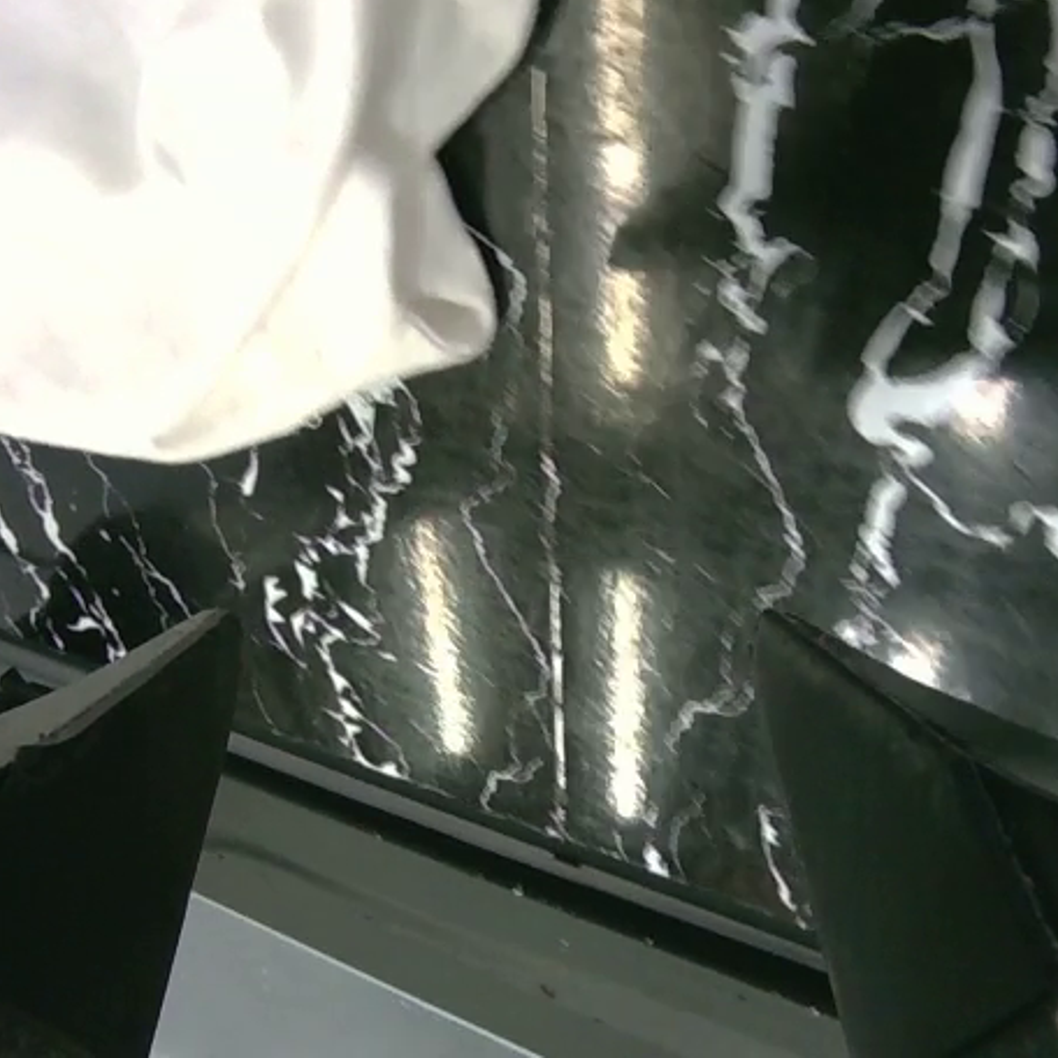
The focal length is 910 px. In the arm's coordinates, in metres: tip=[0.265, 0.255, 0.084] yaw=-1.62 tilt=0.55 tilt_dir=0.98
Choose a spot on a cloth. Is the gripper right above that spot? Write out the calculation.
Cloth: pixel (119, 193)
Going straight down, the gripper lands at: (648, 432)
Gap right in the picture ≈ -0.105 m
Gap up in the picture ≈ 0.050 m
Picture right, in the arm's axes = (cos(yaw), sin(yaw)) = (cos(-1.62), sin(-1.62)) = (-0.049, -0.999)
Picture up, in the arm's axes = (-sin(yaw), cos(yaw)) = (0.999, -0.049)
Move = gap right × picture right + gap up × picture up = -0.105 × (-0.049, -0.999) + 0.050 × (0.999, -0.049) = (0.055, 0.102) m
Goal = tip + move = (0.265, 0.255) + (0.055, 0.102) = (0.320, 0.357) m
Distance to move = √(0.055² + 0.102²) = 0.116 m
Lined up (within 0.02 m)? 0.116 ≥ 0.02, so no
